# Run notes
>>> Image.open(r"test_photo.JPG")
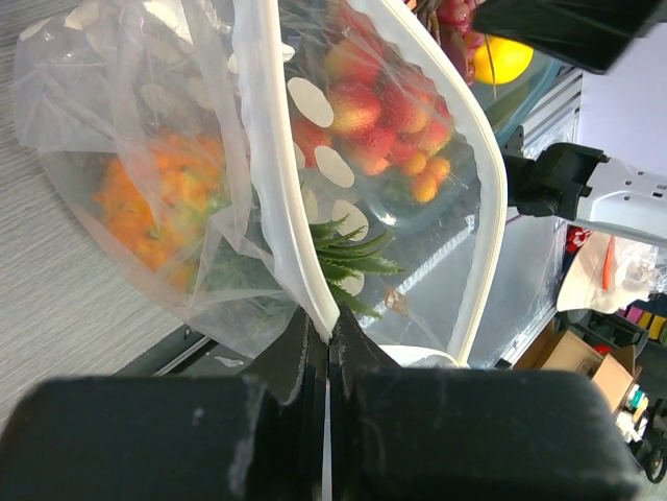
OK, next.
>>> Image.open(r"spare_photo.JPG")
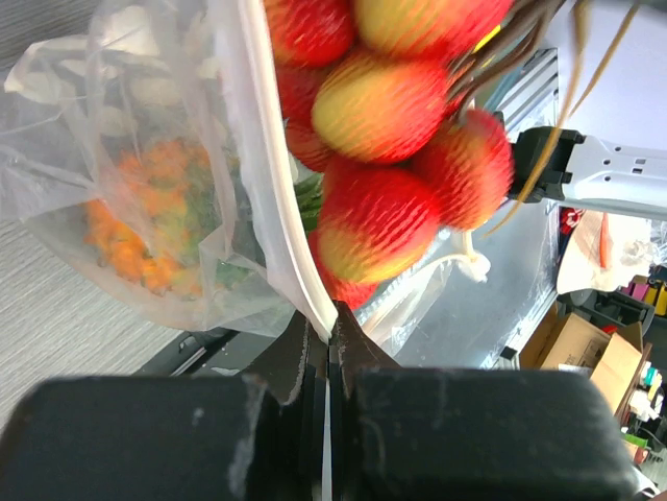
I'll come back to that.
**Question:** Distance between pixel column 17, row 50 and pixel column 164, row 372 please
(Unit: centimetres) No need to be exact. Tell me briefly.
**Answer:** approx 27 cm

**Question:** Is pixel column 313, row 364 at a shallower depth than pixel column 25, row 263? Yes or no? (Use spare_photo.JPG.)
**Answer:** yes

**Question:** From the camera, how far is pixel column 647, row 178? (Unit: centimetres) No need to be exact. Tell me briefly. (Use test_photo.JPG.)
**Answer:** Somewhere near 44 cm.

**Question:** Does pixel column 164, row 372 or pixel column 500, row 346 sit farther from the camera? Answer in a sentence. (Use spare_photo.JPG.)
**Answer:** Pixel column 500, row 346 sits farther back.

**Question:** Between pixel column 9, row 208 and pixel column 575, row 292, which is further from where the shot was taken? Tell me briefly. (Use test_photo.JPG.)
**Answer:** Looks like pixel column 575, row 292.

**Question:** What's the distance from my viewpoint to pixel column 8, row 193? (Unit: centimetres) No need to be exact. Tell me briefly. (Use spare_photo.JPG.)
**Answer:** Maybe 25 cm.

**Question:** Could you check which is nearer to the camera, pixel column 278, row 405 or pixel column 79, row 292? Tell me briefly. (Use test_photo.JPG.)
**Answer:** Looks like pixel column 278, row 405.

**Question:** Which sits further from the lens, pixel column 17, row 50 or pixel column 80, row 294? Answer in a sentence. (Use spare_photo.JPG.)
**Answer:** I'd go with pixel column 80, row 294.

